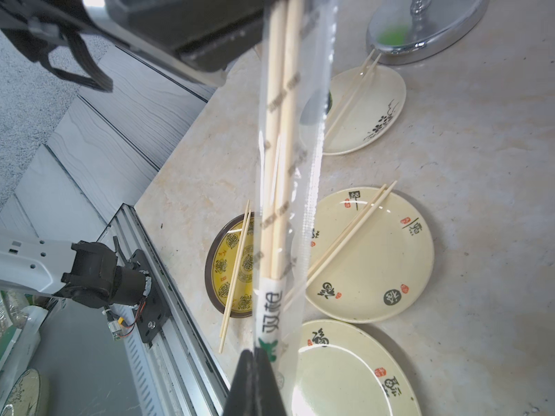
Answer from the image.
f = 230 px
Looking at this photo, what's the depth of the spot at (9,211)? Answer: ~467 millimeters
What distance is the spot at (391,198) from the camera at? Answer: ~283 millimeters
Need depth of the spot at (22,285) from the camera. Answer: ~276 millimeters
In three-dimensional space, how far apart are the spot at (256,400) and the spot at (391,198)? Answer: ~264 millimeters
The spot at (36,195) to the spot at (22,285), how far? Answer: ~325 millimeters
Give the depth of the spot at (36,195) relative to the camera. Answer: ~488 millimeters
